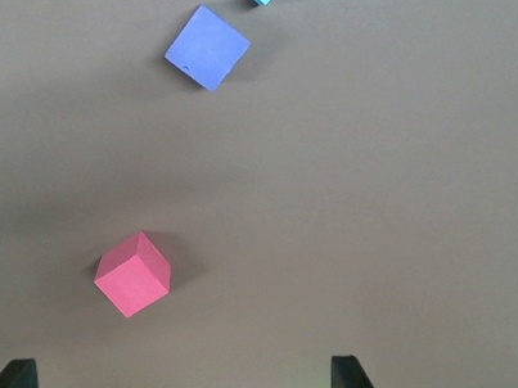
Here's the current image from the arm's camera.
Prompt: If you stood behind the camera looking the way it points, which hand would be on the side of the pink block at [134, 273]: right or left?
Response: Left.

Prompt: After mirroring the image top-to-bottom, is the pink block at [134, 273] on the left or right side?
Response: Left.

